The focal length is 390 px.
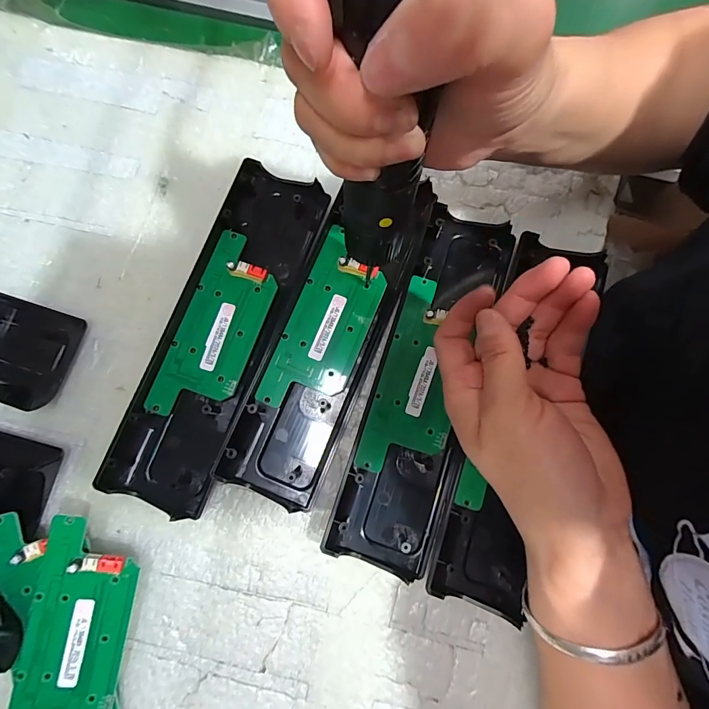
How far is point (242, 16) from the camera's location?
33.8cm

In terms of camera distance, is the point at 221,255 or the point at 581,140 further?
the point at 221,255

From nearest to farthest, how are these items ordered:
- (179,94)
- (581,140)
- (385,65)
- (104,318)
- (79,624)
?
(385,65) < (581,140) < (79,624) < (104,318) < (179,94)

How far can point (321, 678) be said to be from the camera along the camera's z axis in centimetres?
24.2

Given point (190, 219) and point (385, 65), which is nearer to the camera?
point (385, 65)

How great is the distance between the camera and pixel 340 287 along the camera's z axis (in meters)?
0.276

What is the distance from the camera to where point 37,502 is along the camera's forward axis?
249 millimetres

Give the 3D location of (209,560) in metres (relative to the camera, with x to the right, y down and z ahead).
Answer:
(-0.096, 0.136, 0.254)

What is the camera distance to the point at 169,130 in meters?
0.309

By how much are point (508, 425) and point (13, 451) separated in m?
0.314

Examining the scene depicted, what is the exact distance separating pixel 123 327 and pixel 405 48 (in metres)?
0.266

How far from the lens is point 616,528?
0.165 meters

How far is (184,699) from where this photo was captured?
0.240 m

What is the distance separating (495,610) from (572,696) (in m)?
0.058

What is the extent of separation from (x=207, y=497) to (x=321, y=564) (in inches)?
3.51

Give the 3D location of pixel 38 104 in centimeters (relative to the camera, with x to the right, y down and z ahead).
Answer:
(-25.9, -20.5, 31.6)

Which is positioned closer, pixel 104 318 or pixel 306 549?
pixel 306 549

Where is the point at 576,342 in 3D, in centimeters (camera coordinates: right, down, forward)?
(10.9, -0.6, 18.8)

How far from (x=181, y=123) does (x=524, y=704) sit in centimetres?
47.7

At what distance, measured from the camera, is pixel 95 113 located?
1.026 feet

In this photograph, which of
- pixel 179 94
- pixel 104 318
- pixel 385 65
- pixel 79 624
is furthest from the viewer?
pixel 179 94

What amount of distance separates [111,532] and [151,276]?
18.1 centimetres

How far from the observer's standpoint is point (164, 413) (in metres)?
0.263
